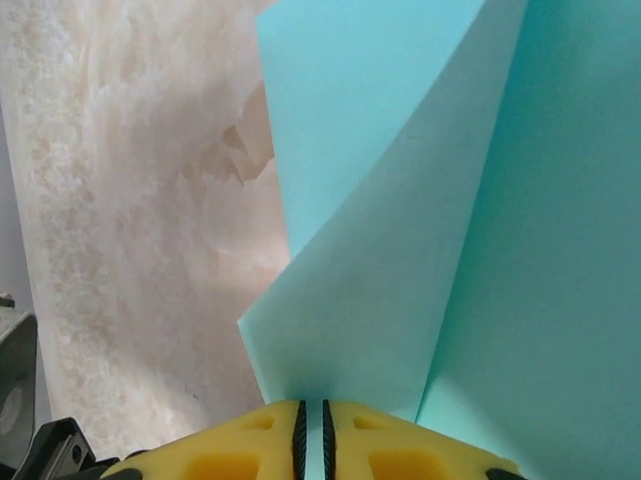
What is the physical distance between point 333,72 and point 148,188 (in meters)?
0.133

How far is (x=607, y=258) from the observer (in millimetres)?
75

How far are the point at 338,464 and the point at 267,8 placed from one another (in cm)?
12.3

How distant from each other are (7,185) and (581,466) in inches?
25.95

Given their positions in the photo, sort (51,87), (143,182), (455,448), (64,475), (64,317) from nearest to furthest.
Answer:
(455,448)
(64,475)
(143,182)
(51,87)
(64,317)

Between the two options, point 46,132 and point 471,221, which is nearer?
point 471,221

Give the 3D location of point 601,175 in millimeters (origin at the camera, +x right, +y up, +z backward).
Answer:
(46, 11, -74)

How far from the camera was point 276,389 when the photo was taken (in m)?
0.101

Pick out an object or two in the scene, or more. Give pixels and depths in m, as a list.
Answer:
- paper [404, 200]: 0.086 m

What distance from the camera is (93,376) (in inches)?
13.90

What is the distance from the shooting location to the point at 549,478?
8.6 centimetres

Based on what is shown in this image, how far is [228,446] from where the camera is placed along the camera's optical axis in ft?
0.227

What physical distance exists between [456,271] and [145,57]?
17.5 centimetres

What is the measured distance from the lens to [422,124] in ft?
0.276

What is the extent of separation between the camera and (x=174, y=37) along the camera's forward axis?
0.179 m

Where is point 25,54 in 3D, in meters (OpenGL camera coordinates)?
(-0.257, 0.162, -0.389)

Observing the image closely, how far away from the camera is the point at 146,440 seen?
27.2 centimetres

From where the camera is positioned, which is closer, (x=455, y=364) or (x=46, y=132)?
(x=455, y=364)
